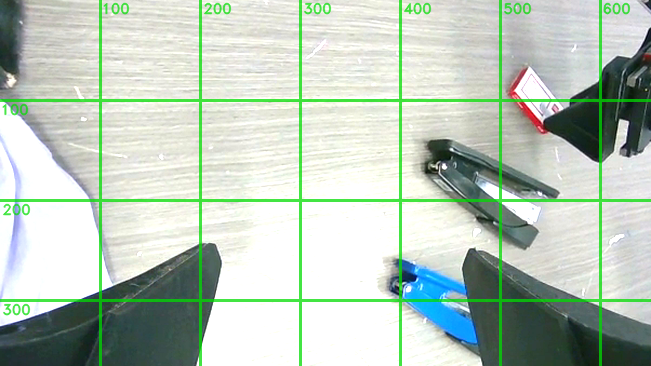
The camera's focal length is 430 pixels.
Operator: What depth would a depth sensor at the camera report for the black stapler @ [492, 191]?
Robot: approx. 42.0 centimeters
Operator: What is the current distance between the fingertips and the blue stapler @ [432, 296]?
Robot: approx. 25.7 centimeters
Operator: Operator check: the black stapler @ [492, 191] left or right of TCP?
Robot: right
